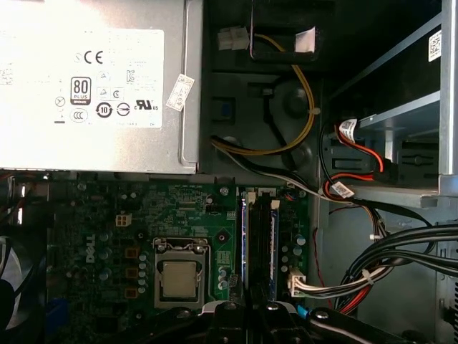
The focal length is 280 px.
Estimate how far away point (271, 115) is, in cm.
27.5
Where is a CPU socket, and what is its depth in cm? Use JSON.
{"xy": [182, 261], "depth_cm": 25.8}
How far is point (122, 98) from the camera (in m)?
0.121
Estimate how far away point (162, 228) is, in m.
0.263
